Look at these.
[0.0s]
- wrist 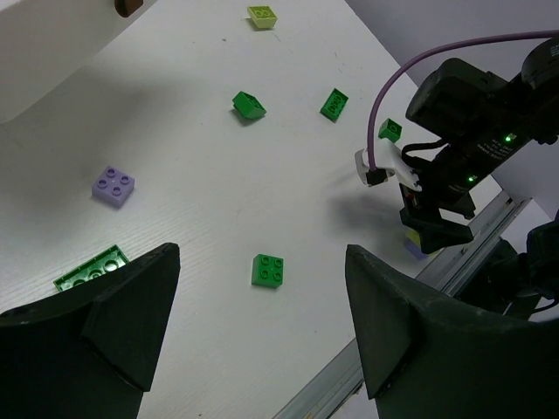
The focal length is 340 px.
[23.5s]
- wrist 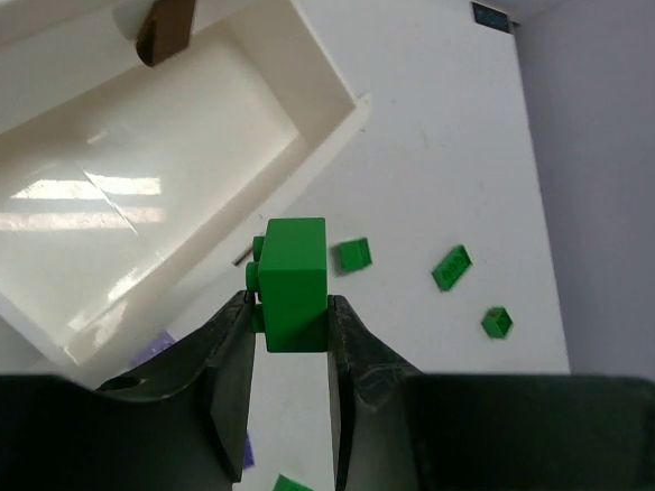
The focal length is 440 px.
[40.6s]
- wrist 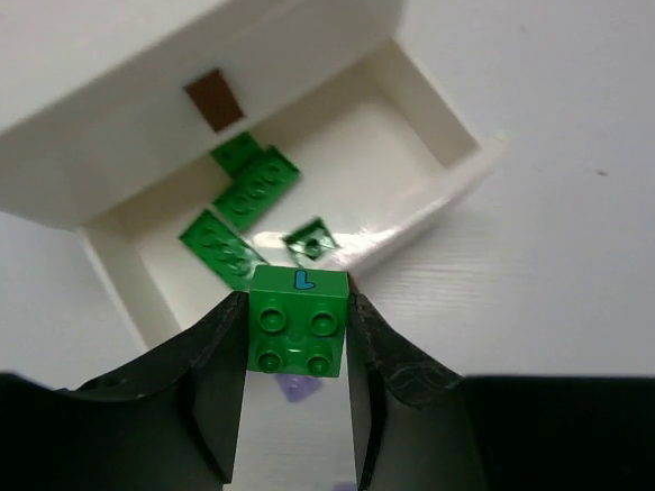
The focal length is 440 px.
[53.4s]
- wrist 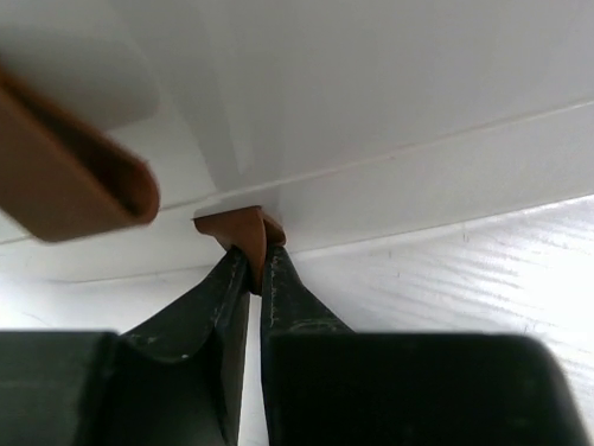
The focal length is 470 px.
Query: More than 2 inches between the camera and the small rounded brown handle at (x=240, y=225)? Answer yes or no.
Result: yes
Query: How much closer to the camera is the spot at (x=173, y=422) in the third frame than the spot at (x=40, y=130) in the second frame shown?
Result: 6.7 inches
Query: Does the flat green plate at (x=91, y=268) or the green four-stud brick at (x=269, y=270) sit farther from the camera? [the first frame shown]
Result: the green four-stud brick
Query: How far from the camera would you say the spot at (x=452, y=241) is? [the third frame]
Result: about 15.9 inches
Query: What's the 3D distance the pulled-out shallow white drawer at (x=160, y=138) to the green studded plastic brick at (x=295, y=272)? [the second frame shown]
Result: about 7.9 inches
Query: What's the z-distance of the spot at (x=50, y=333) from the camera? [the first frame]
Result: about 2.6 inches
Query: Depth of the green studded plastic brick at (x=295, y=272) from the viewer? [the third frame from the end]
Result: about 5.0 inches
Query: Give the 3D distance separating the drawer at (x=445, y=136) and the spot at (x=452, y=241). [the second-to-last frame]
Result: about 5.2 inches
